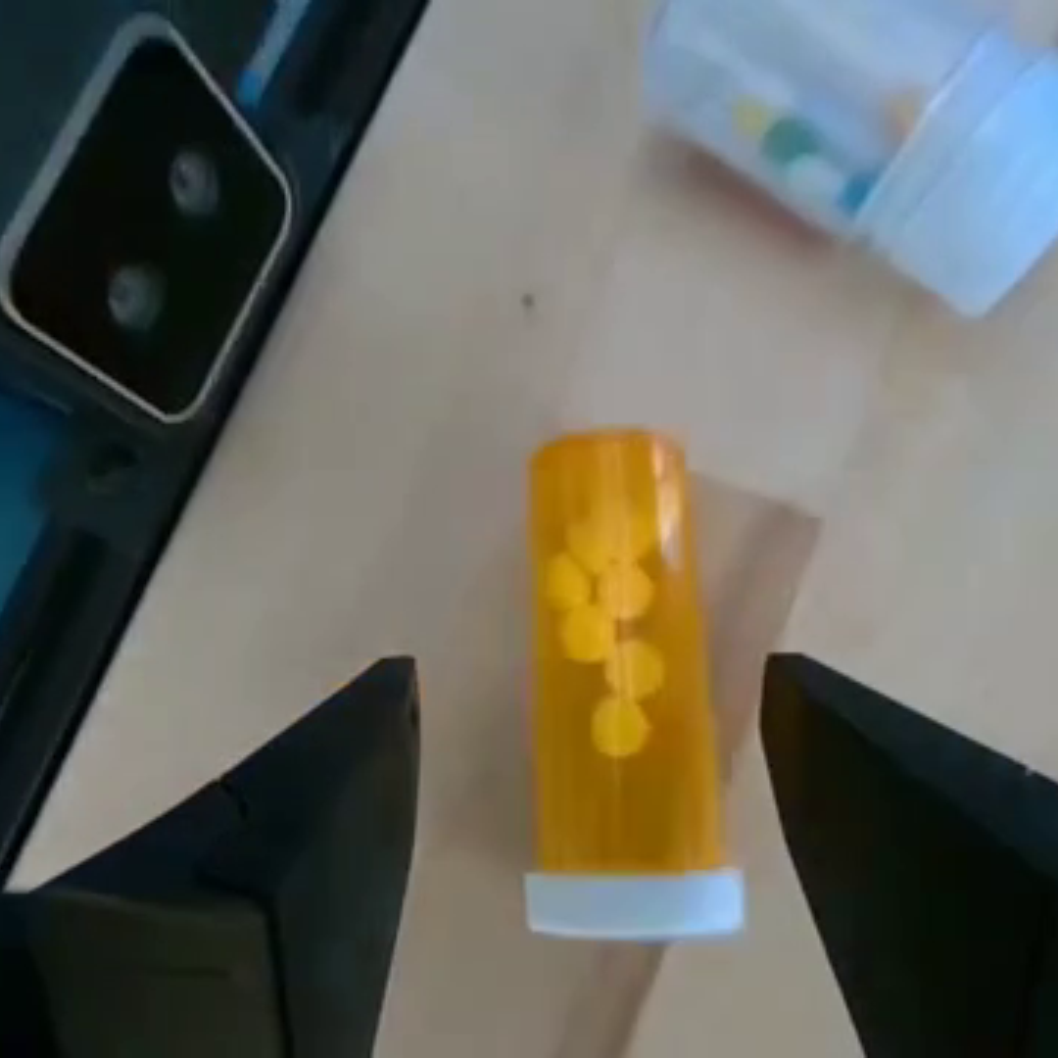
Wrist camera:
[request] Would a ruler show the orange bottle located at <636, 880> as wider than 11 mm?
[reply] yes
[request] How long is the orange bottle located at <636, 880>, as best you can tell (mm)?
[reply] 63
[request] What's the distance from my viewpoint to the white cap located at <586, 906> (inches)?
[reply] 4.4
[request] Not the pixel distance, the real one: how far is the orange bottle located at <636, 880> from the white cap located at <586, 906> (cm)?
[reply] 0.7
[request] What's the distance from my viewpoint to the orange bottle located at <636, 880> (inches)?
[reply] 4.5
